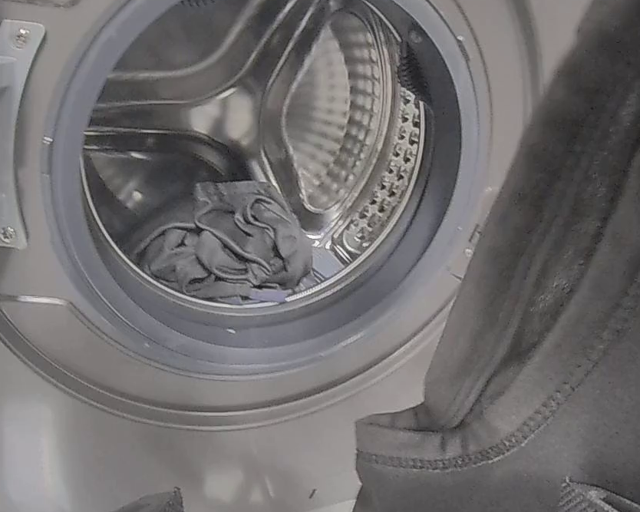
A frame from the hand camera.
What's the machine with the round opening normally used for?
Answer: Washing clothes
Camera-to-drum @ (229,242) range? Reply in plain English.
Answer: The depth of the drum @ (229,242) is 15.8 inches.
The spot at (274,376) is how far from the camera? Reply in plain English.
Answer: The camera is separated from the spot at (274,376) by 14.0 inches.
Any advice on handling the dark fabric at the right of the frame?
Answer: Grip it firmly by a thick part such as the stitched seam, and keep loose folds from snagging.
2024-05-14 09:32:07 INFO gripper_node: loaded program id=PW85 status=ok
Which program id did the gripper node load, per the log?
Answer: The log shows it loaded program id PW85.
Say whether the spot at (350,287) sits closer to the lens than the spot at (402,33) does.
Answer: No.
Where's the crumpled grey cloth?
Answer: It's lying in the bottom of the metal drum.
